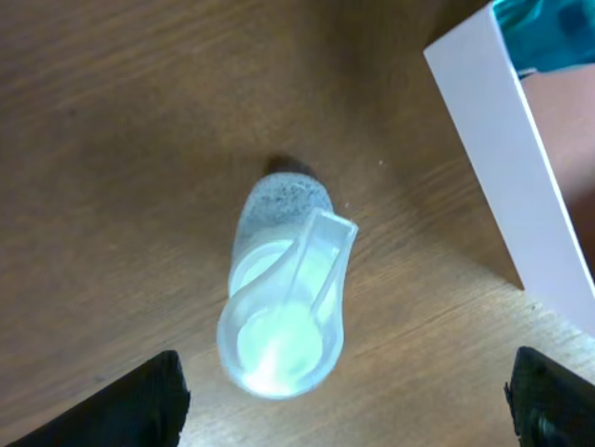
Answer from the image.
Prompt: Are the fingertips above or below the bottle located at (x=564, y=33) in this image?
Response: below

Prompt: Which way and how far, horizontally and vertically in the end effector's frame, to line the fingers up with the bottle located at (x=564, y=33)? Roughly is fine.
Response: right by 8 centimeters, up by 7 centimeters

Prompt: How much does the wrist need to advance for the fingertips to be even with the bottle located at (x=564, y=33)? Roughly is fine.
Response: 9 centimeters

